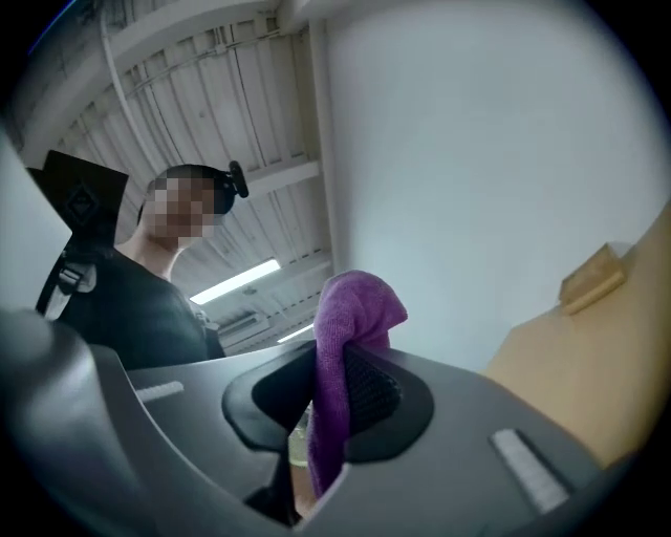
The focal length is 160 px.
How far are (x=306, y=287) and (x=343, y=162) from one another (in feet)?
7.932

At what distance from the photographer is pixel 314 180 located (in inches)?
62.84

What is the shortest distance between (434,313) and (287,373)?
1220 mm

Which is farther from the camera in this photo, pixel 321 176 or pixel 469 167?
pixel 321 176

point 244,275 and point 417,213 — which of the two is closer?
point 417,213

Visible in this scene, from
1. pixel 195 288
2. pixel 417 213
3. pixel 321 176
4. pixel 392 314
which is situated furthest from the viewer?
pixel 195 288

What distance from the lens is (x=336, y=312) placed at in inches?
4.08

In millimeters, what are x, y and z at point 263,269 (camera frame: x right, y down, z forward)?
(-729, 77, 1600)

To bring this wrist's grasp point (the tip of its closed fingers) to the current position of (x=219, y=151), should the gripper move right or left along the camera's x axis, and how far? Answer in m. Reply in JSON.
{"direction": "left", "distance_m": 0.956}

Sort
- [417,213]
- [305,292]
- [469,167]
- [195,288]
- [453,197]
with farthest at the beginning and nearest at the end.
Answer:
[305,292]
[195,288]
[417,213]
[453,197]
[469,167]

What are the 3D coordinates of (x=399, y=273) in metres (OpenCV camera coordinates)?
(0.530, 0.090, 1.193)

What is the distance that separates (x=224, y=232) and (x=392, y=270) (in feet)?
5.889

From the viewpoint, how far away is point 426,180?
2.109ft

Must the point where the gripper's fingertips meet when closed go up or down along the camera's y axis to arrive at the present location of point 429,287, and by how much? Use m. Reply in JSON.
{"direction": "down", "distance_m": 0.120}

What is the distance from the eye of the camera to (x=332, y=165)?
126.9 centimetres

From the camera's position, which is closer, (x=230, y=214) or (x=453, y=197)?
(x=453, y=197)

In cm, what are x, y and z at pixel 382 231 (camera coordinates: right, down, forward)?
(37.8, -23.3, 117.1)

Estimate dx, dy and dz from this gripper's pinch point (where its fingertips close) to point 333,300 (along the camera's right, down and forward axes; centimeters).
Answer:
(0.8, -2.6, 0.2)

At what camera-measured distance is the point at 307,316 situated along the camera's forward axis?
139.47 inches

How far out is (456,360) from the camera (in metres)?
0.903

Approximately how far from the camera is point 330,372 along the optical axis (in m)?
0.092

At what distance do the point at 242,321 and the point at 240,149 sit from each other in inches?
115.11

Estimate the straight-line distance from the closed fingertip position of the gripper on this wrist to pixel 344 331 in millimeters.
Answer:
18

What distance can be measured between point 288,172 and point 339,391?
1.517 meters

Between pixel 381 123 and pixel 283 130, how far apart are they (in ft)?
3.098

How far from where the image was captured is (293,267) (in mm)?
2466

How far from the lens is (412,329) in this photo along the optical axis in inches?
53.40
